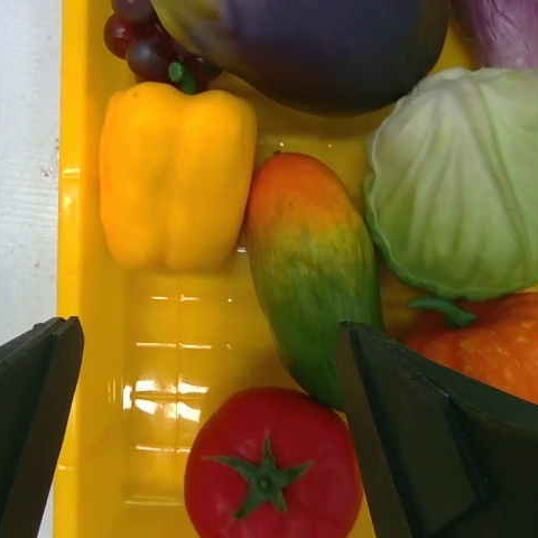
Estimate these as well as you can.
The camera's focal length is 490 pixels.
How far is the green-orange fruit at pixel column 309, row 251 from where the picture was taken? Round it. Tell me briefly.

8 inches or so.

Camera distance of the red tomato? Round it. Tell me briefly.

Estimated at 8 inches.

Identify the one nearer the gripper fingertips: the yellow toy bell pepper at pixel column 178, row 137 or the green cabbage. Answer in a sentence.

The yellow toy bell pepper — that one's closer.

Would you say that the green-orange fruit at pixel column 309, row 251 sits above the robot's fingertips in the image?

Yes.

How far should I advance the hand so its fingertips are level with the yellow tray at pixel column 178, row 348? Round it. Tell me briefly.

Approximately 2 inches.

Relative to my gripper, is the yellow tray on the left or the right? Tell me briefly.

Easy: left.

